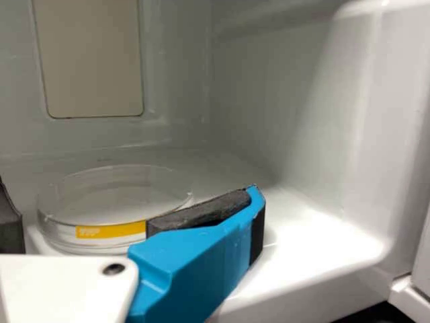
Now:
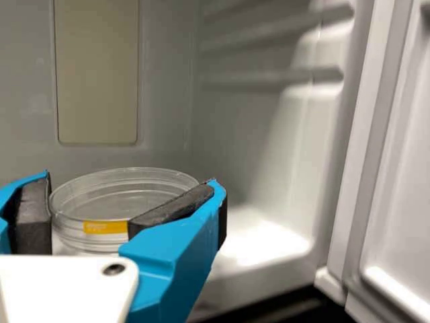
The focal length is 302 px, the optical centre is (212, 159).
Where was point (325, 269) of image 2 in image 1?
[408, 281]
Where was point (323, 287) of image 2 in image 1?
[404, 306]
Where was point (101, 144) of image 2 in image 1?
[100, 117]
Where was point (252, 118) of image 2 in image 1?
[287, 67]
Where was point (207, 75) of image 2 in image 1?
[225, 20]
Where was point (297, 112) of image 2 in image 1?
[363, 42]
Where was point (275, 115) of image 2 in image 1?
[324, 54]
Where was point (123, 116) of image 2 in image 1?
[124, 81]
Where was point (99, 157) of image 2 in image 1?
[99, 133]
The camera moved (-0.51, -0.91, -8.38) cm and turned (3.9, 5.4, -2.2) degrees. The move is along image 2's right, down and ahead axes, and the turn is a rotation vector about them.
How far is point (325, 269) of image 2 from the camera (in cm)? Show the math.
In image 1: (408, 281)
Lens distortion: small
Corrected for the turn = (408, 281) rotated by (-3.9, -5.4, 2.2) degrees = (370, 305)
Parallax in x = 370 - 325 = 45 px
Pixels from centre = 370 - 212 = 158 px
Depth = (focal length * move right - pixels from centre * move ahead) / parallax = (302 * (-0.51) - 158 * (-8.38)) / 45 = (-154.02 - (-1324.04)) / 45 = 1170.02 / 45 = 26.0 cm
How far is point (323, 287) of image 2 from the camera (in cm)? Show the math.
In image 1: (404, 306)
Lens distortion: small
Corrected for the turn = (404, 306) rotated by (-3.9, -5.4, 2.2) degrees = (366, 330)
Parallax in x = 366 - 323 = 43 px
Pixels from centre = 366 - 212 = 154 px
Depth = (focal length * move right - pixels from centre * move ahead) / parallax = (302 * (-0.51) - 154 * (-8.38)) / 43 = (-154.02 - (-1290.52)) / 43 = 1136.5 / 43 = 26.4 cm
